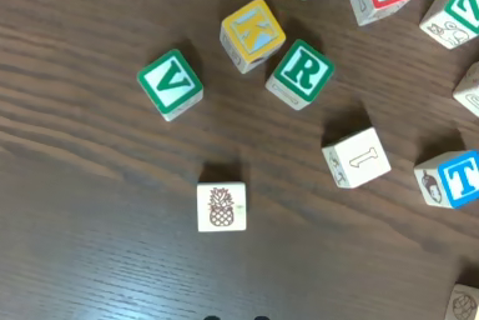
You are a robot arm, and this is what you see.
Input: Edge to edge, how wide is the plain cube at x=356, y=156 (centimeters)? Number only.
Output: 3.4
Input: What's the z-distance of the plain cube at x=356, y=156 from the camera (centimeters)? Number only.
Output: 25.7
